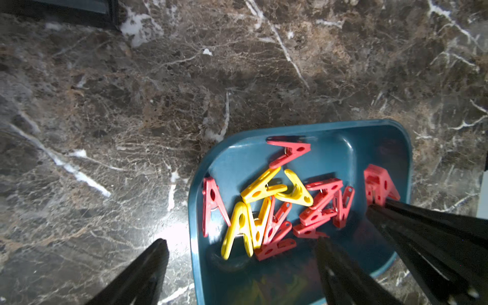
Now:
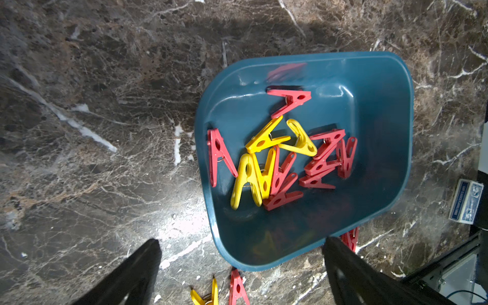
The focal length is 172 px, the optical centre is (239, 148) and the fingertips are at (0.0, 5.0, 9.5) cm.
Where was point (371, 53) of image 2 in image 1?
[371, 122]
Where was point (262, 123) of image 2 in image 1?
[259, 170]
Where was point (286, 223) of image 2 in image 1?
[276, 274]
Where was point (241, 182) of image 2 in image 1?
[233, 232]
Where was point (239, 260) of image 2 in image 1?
out of view
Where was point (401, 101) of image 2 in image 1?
[400, 159]
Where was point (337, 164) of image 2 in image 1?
[333, 214]
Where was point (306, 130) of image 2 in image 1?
[303, 180]
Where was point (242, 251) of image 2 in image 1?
out of view
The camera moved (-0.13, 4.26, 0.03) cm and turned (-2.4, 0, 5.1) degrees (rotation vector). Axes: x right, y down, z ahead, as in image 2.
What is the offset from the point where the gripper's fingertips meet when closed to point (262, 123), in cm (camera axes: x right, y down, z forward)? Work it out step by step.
In image 1: (259, 170)
Lens distortion: small
Corrected for the turn = (259, 170) rotated by (2.4, 0, -5.1) degrees = (260, 161)
Shift in y = 161 - 123 = 38 px
Pixels from centre = 161 - 148 = 13 px
Depth = (focal length * move down - pixels from centre * move ahead) / shift = (172 * 4.26 - 13 * 0.03) / 38 = (732.72 - 0.39) / 38 = 732.33 / 38 = 19.3 cm
Right of the camera: about 2.6 cm
Down from the camera: about -2.6 cm
From the fingertips = (right, down, depth) - fingertips = (2.6, -2.6, 19.3) - (0.0, 5.0, 9.5) = (2.6, -7.6, 9.8) cm
Would closing now pinch that exact spot? no
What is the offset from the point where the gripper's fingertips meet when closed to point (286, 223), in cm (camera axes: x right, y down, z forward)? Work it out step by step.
In image 1: (276, 274)
Lens distortion: small
Corrected for the turn = (276, 274) rotated by (2.4, 0, -5.1) degrees = (285, 260)
Shift in y = 260 - 223 = 37 px
Pixels from centre = 260 - 148 = 112 px
Depth = (focal length * move down - pixels from centre * move ahead) / shift = (172 * 4.26 - 112 * 0.03) / 37 = (732.72 - 3.36) / 37 = 729.36 / 37 = 19.7 cm
Right of the camera: about 5.4 cm
Down from the camera: about 8.1 cm
From the fingertips = (right, down, depth) - fingertips = (5.4, 8.1, 19.7) - (0.0, 5.0, 9.5) = (5.4, 3.1, 10.2) cm
Would closing now pinch that exact spot? no
